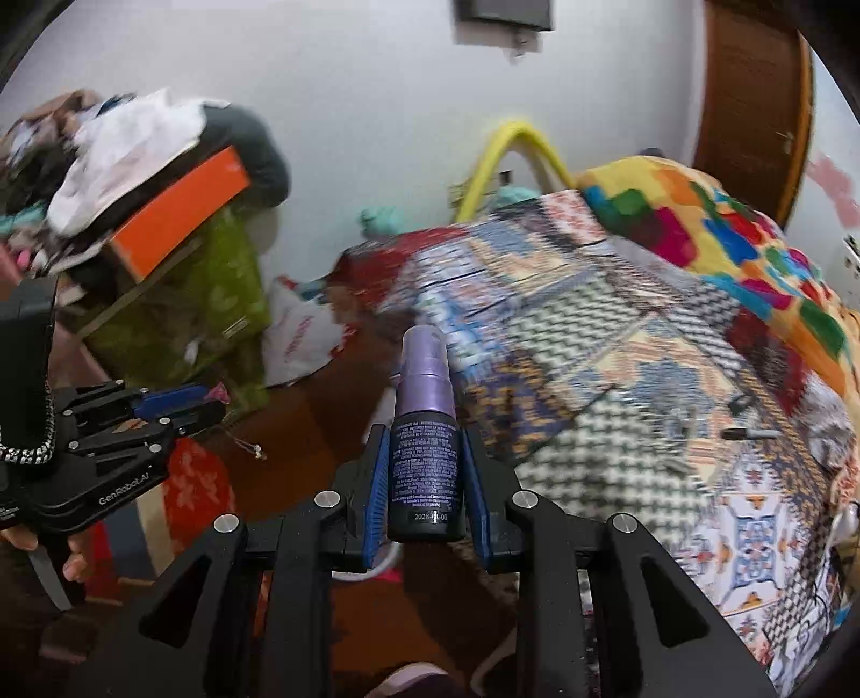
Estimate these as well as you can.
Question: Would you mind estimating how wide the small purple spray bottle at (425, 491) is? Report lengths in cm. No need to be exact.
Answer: 2 centimeters

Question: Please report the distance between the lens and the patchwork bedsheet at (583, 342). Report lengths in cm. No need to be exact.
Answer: 40 centimeters

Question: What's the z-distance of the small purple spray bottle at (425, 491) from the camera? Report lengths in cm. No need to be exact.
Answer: 9 centimeters

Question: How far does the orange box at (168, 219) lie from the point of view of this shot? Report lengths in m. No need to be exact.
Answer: 0.38 meters

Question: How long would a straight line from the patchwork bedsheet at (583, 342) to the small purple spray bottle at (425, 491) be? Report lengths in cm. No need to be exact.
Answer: 37 centimeters

